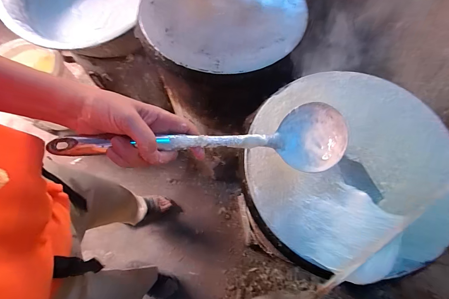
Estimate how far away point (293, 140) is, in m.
0.287
